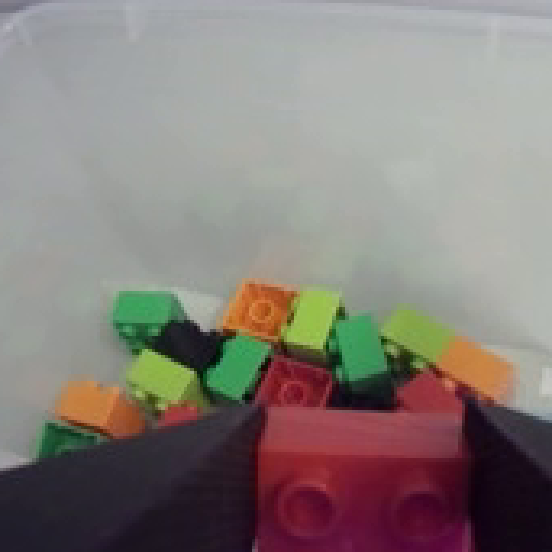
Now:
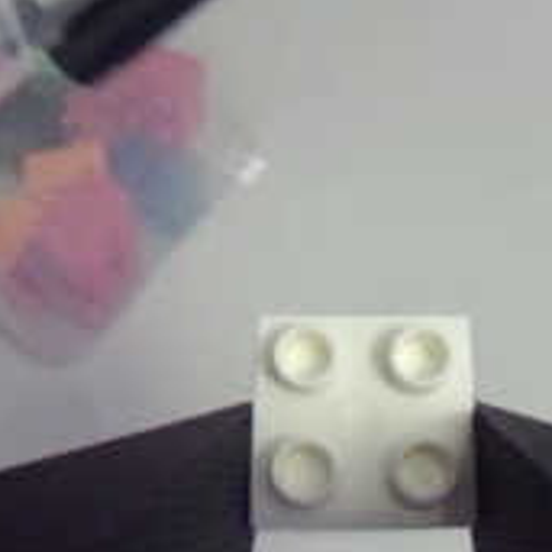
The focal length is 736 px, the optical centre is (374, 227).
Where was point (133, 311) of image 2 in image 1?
hidden
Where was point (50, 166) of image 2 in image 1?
out of view
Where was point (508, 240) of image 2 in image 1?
out of view
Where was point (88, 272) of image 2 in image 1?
out of view
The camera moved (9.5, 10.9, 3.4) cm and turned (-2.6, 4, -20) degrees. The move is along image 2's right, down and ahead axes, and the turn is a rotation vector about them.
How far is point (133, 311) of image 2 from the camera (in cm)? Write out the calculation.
Match in image 1: hidden, so can't triangulate
Depth by eye ≈ 26.8 cm
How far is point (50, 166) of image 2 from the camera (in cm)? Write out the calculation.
Match in image 1: out of view, so can't triangulate
Depth by eye ≈ 17.0 cm
